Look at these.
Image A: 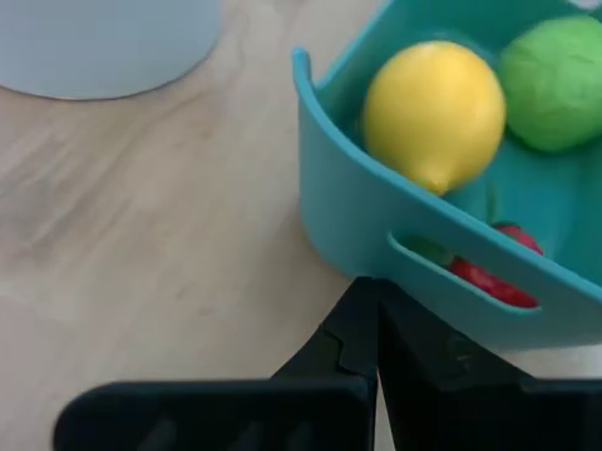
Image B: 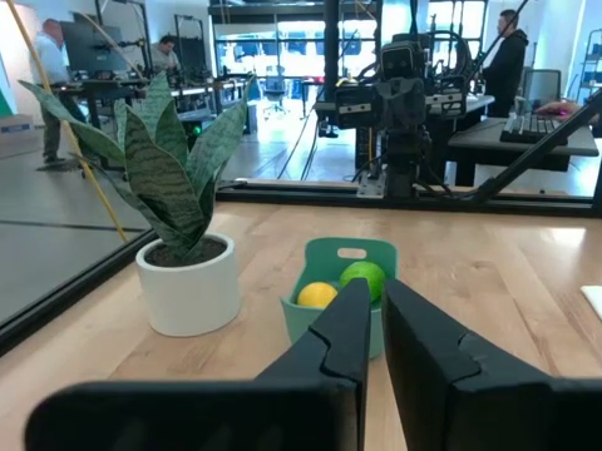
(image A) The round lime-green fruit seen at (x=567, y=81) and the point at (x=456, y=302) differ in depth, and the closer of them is the point at (x=456, y=302).
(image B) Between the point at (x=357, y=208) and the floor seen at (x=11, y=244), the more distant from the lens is the floor seen at (x=11, y=244).
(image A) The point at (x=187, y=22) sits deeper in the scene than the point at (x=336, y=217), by 7.5 cm.
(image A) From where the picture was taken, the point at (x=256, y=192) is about 13.4 cm away.
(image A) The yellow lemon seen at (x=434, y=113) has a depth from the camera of 10.6 cm.
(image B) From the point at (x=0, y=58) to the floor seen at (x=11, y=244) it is 354.9 cm.
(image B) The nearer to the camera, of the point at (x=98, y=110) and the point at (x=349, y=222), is the point at (x=349, y=222).
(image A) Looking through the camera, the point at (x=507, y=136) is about 15.7 cm away.
